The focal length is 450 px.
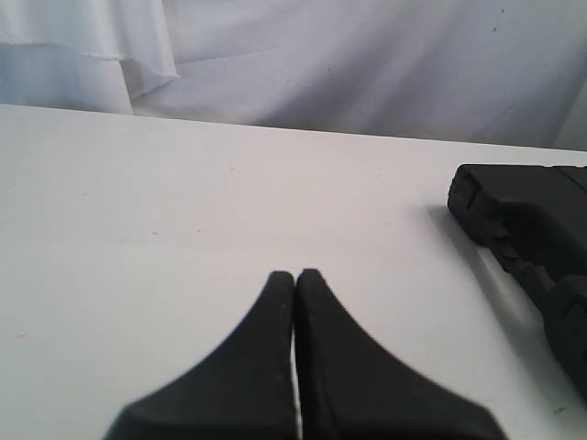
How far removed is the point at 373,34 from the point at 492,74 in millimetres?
235

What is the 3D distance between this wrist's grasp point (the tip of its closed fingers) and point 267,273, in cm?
29.7

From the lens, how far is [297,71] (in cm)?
83.9

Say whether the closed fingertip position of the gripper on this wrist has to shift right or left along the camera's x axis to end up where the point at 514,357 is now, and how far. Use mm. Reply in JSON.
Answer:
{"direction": "right", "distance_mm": 168}

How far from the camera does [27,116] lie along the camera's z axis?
0.692m

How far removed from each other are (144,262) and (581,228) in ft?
1.280

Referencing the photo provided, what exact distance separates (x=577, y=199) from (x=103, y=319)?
44.4 centimetres

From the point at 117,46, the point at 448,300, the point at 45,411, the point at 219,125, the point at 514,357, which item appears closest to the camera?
the point at 45,411

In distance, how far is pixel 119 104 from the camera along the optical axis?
83.7 cm

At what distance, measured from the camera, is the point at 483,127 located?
0.889 m

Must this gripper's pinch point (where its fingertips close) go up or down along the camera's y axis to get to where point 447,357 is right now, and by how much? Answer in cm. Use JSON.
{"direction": "down", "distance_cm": 8.8}

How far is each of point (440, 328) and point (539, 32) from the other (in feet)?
2.180

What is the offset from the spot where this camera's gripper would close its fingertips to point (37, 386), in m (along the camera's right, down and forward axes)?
(-0.174, 0.094, 0.188)

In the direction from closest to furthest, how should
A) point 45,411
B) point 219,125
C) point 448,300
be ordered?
point 45,411 → point 448,300 → point 219,125

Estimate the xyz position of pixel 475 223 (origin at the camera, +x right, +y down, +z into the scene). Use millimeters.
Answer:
(181, 23, 448)

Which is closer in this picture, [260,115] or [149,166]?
[149,166]

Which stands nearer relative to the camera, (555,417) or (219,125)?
(555,417)

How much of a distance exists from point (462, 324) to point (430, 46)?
59.7 cm

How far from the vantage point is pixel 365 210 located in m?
0.512

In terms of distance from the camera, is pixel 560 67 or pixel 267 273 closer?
pixel 267 273

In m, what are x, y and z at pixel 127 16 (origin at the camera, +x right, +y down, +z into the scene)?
(-0.286, -0.317, 0.791)

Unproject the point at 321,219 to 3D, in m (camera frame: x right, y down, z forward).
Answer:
(0.032, 0.022, 0.492)

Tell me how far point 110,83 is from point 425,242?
0.628 metres

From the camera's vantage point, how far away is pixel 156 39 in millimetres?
807

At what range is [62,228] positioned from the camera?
1.502ft

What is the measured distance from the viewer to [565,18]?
2.571 ft

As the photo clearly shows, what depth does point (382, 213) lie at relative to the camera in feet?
1.675
